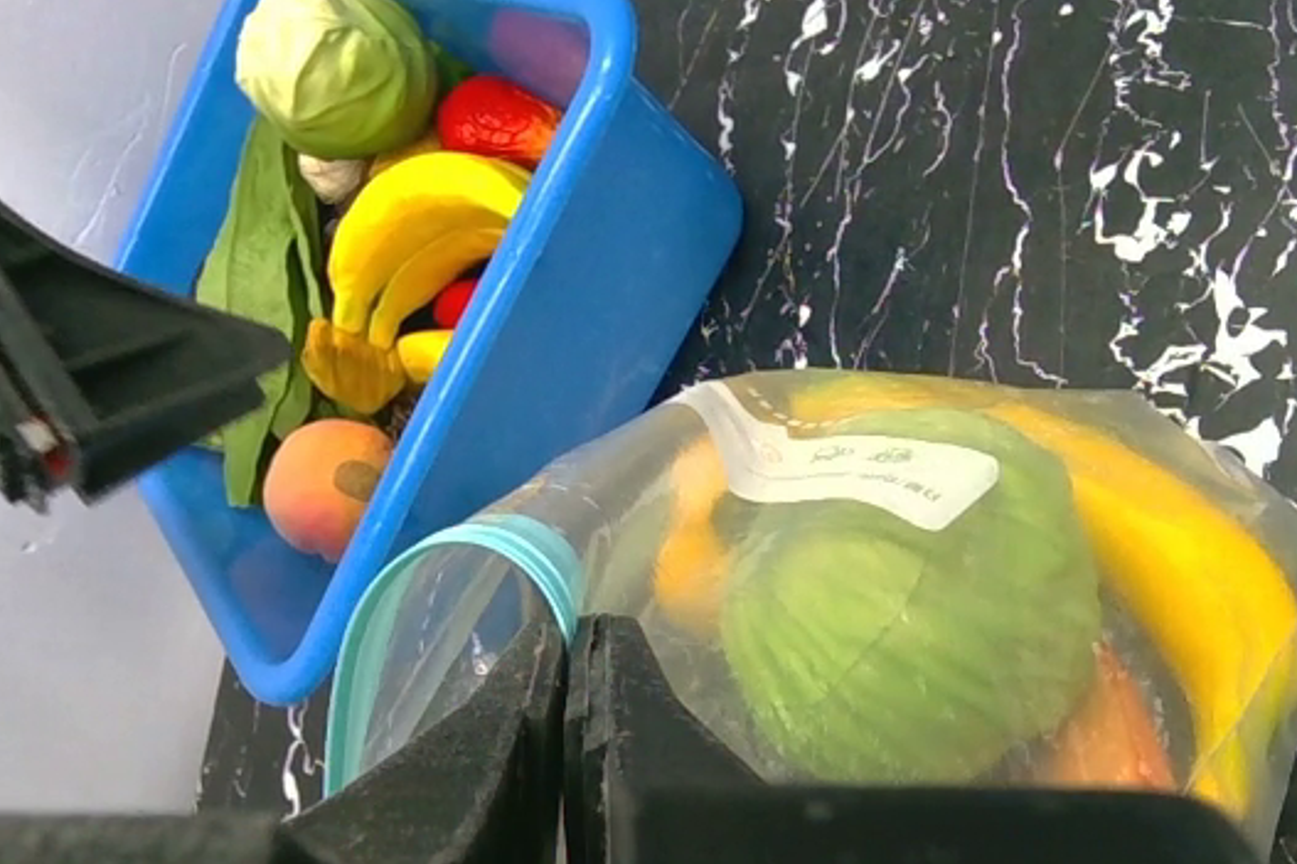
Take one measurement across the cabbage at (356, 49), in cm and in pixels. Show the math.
Physical size ≈ 8.4 cm
Endpoints: (276, 123), (402, 8)
Apparent size = √((402 − 276)² + (123 − 8)²) = 171 px
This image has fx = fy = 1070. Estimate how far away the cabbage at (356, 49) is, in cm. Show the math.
Distance from the camera = focal length × physical size ÷ apparent size = 1070 × 8.4 ÷ 171 = 52.6 cm
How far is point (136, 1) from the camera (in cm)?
69.9
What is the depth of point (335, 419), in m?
0.543
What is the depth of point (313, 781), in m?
0.616
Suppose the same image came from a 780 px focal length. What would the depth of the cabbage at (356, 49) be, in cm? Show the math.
Distance from the camera = focal length × physical size ÷ apparent size = 780 × 8.4 ÷ 171 = 38.3 cm
